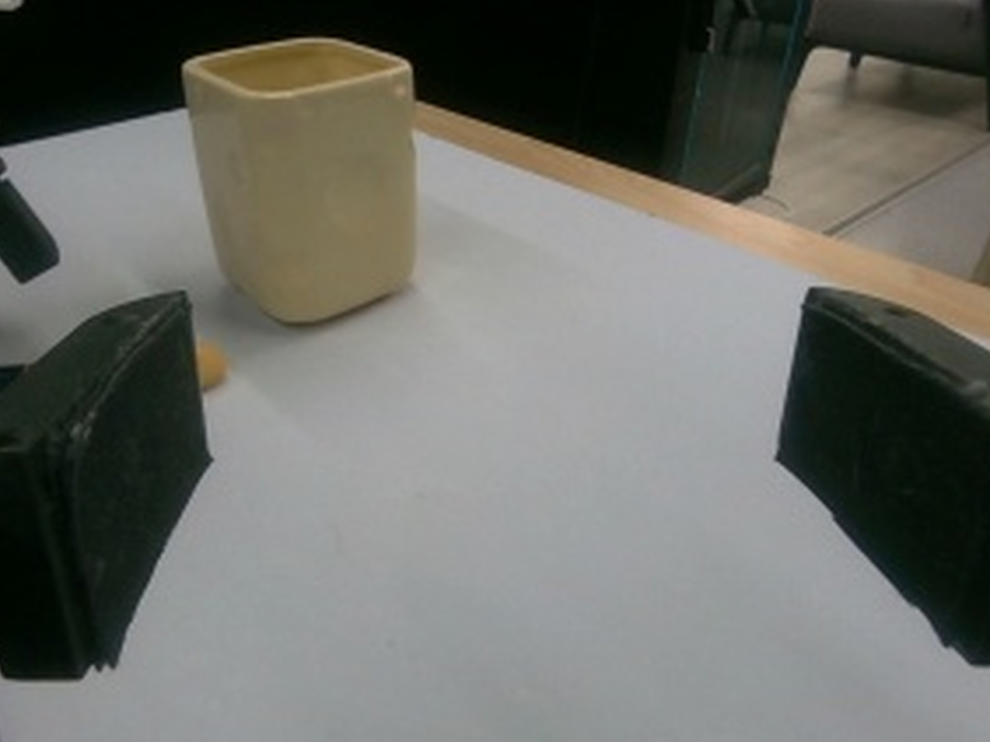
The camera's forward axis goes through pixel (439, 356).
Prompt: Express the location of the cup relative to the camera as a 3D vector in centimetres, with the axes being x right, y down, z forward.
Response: [-5.6, -7.4, 31.2]

